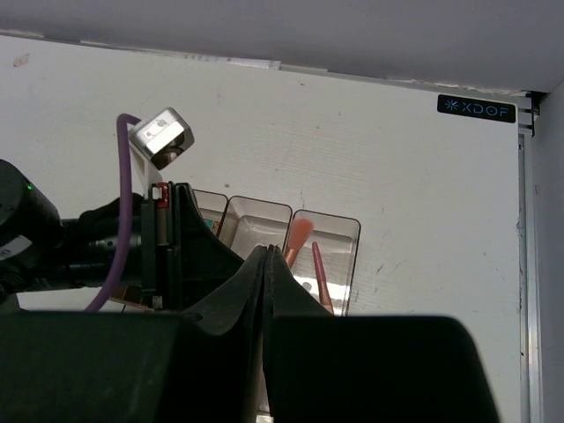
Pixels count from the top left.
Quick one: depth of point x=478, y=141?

The camera is 48.8cm from point x=478, y=141.

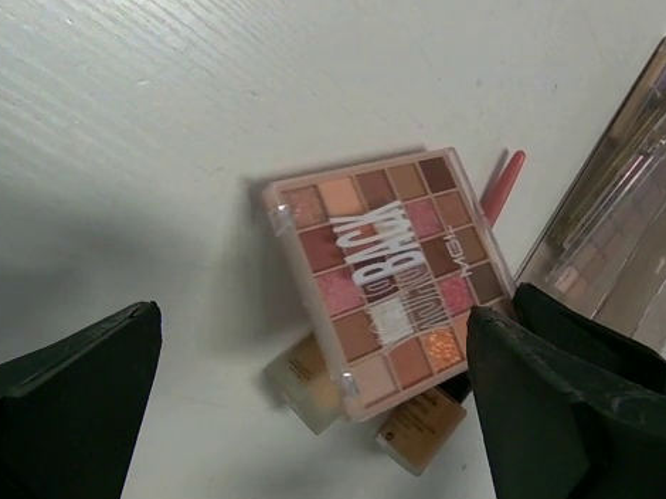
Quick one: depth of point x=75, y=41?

The camera is 17.9cm from point x=75, y=41.

